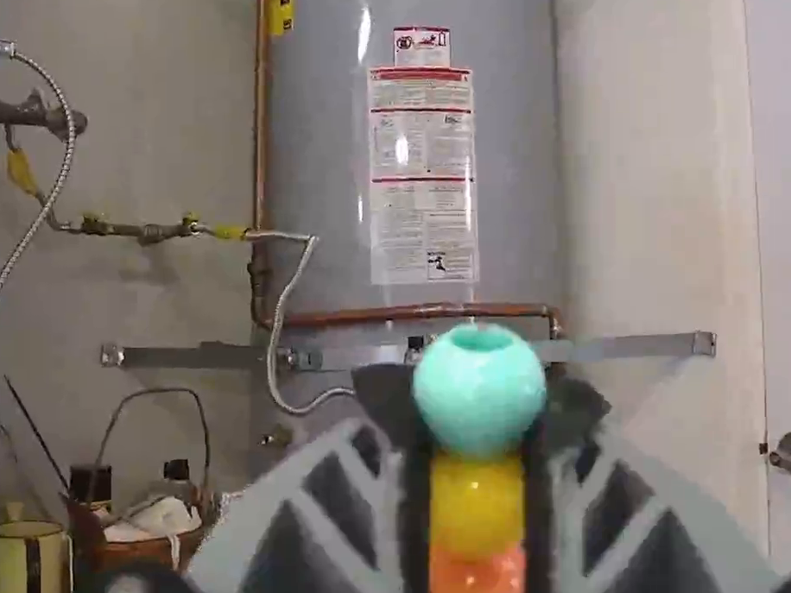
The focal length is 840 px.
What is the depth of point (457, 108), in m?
1.500
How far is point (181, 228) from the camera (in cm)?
156.2
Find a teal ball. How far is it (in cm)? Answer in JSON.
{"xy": [479, 379], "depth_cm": 10.5}
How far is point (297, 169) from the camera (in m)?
1.496
